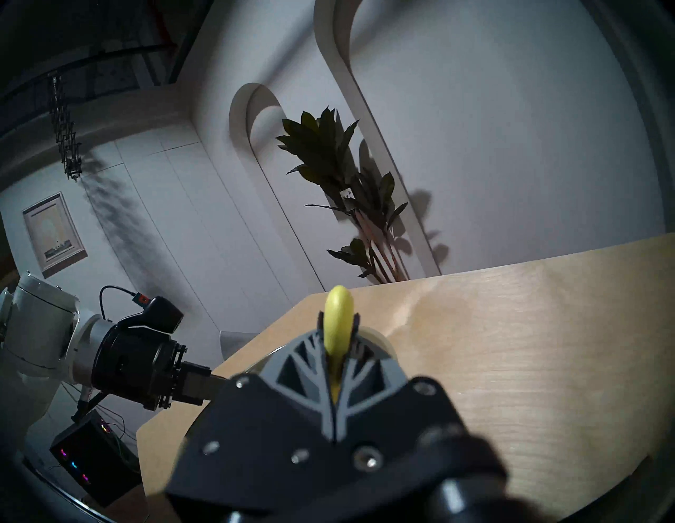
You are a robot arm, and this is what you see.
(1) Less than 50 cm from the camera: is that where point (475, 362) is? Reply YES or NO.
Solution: YES
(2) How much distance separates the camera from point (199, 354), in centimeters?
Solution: About 217.8 cm.
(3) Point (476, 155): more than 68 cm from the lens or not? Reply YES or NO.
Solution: YES
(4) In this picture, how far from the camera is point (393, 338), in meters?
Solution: Its depth is about 0.398 m.
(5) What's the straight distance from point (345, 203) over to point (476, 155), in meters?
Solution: Around 0.775 m, point to point.
